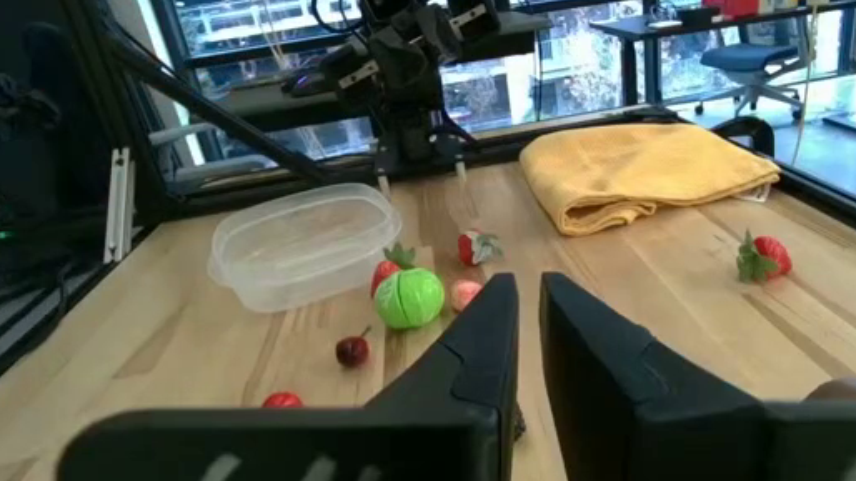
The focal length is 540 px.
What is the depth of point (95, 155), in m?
0.70
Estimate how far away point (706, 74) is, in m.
3.52
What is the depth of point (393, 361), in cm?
38.0
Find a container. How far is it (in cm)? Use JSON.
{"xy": [325, 220], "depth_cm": 63.4}
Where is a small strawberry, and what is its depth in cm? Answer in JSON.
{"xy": [765, 262], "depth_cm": 40.4}
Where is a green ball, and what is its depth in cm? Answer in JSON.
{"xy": [410, 293], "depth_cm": 40.2}
